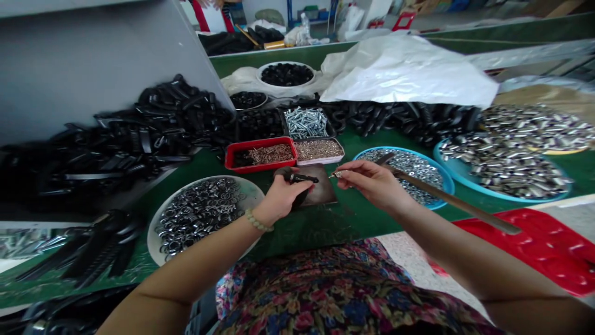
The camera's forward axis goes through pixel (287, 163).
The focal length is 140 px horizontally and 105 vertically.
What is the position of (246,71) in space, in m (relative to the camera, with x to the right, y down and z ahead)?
(-0.186, -0.550, 0.641)

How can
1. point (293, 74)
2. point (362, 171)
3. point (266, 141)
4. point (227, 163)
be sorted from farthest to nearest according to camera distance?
point (293, 74) → point (266, 141) → point (227, 163) → point (362, 171)

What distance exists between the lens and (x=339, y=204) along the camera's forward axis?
366mm

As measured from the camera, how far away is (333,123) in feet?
1.677

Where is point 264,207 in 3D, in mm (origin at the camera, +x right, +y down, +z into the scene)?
(-39, 99, 240)

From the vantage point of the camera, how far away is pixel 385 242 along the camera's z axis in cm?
92.9

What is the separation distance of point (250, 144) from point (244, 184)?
0.535ft

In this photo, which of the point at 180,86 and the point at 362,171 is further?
the point at 180,86

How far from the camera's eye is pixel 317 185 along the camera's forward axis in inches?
15.24

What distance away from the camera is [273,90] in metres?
0.613

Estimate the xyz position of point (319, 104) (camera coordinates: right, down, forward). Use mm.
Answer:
(133, -323, 594)

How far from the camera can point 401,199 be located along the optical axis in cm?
20.7

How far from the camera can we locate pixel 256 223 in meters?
0.224

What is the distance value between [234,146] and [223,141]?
0.279 feet

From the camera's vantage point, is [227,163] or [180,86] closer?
[227,163]

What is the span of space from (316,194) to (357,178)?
7.17 inches

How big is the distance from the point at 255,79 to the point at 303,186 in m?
0.680

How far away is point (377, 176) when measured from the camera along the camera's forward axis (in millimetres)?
227

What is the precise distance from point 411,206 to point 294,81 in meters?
0.697

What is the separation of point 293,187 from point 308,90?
0.607 meters

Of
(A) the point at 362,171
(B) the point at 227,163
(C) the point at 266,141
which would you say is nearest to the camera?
(A) the point at 362,171

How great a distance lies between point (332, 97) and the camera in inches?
19.31

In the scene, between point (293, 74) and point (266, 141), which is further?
point (293, 74)
